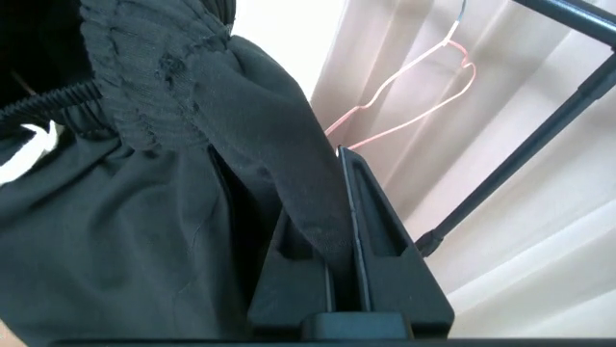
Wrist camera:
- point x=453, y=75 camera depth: 60.7 cm
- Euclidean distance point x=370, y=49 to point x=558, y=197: 48.9 cm
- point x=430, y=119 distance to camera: 68.9 cm
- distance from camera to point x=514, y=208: 67.0 cm
